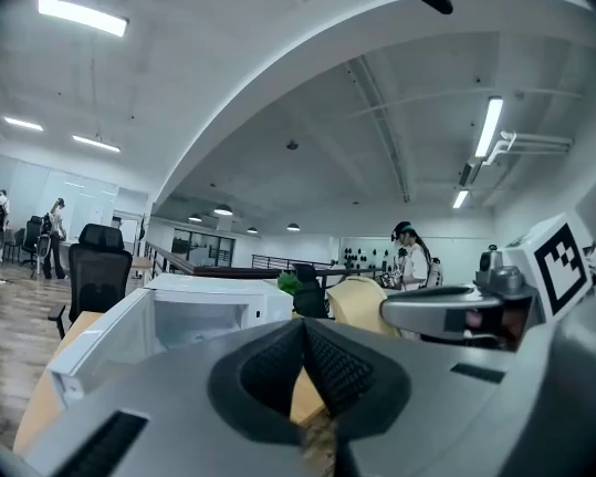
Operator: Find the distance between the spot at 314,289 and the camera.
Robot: Close to 1.58 m.
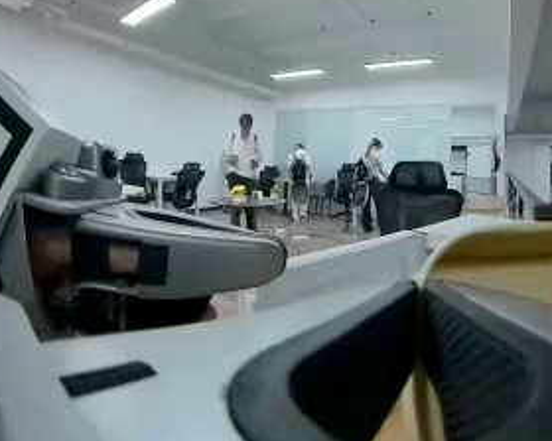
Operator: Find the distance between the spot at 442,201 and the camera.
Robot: Close to 1.48 m.
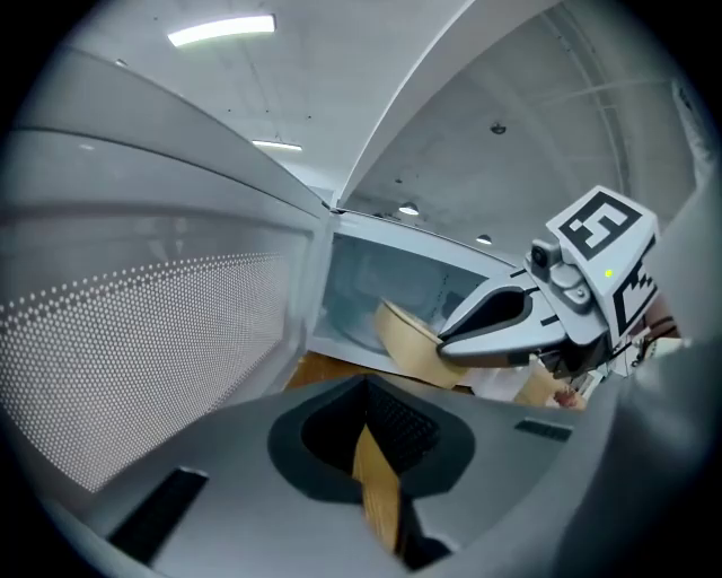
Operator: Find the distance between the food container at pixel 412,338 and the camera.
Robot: Close to 0.16 m.
